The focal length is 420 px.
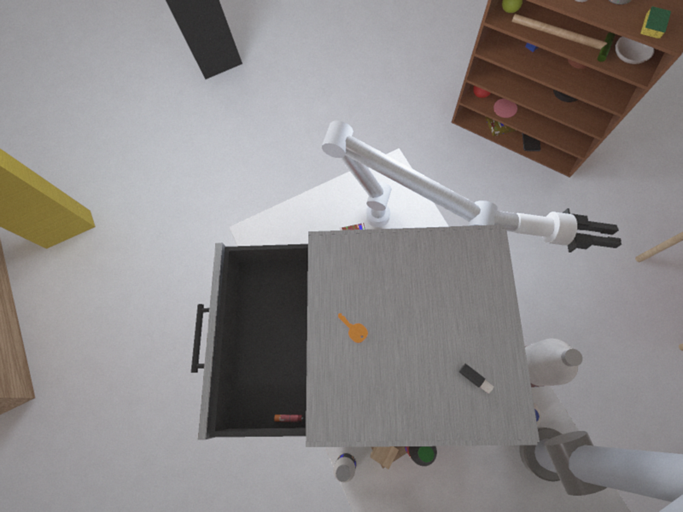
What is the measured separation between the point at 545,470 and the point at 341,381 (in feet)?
2.040

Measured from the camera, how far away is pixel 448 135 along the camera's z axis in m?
2.041

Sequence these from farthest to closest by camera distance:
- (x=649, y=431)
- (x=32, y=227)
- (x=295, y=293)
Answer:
(x=32, y=227) → (x=649, y=431) → (x=295, y=293)

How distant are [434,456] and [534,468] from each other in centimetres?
25.0

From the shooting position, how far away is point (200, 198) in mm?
2006

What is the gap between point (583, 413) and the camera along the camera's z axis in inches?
63.19

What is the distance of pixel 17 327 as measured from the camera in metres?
1.828

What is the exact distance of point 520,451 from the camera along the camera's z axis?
966 mm

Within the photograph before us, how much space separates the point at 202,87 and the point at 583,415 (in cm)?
232.1

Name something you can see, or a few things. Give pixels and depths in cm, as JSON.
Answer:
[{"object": "bottle", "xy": [345, 468], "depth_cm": 85.2}, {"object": "plug", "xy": [475, 378], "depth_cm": 59.2}, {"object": "battery", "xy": [288, 418], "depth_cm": 67.3}, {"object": "key", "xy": [354, 329], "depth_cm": 63.5}]

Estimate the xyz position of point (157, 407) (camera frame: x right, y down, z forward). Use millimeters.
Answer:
(-746, 614, 1702)

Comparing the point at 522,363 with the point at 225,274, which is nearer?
the point at 522,363

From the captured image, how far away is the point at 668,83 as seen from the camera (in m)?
2.066

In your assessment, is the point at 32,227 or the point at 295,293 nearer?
the point at 295,293

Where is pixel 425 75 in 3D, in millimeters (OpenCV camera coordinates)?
(434, -931, 2166)

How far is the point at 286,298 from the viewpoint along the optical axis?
2.457 ft

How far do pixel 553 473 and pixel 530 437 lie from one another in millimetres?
468

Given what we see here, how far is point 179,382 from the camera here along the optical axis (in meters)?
1.729
